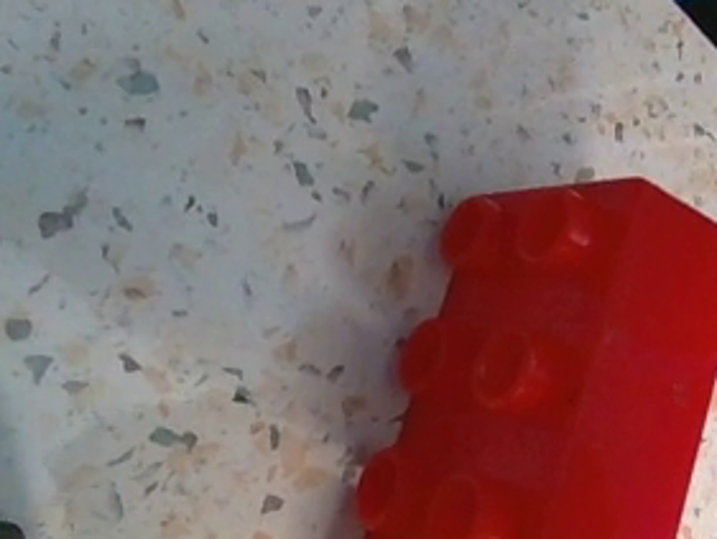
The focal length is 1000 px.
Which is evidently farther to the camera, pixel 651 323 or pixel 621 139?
pixel 621 139

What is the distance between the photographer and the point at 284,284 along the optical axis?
0.391ft

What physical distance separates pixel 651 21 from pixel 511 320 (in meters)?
0.063

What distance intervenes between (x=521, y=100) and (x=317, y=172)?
0.109ft

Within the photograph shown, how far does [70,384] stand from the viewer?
0.108 metres

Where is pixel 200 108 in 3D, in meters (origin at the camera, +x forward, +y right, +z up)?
(0.115, -0.017, 0.018)

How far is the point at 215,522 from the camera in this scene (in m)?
0.115

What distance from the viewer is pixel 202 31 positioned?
11.5 centimetres

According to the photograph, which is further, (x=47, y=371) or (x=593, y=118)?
(x=593, y=118)

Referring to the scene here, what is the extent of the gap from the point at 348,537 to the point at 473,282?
34mm

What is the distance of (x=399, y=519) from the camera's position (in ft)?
0.379

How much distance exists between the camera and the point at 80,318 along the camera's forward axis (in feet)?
0.356

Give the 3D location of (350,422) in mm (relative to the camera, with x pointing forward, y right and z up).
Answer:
(123, -1, -18)

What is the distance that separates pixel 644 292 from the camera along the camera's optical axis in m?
0.105

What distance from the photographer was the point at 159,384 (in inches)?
4.43

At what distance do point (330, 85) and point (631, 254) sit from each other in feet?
0.140

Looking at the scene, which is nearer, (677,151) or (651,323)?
(651,323)

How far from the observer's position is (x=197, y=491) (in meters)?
0.114

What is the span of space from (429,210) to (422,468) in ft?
0.109

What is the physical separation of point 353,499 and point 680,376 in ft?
0.138

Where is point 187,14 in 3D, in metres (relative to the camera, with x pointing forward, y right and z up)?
(0.114, -0.019, 0.029)
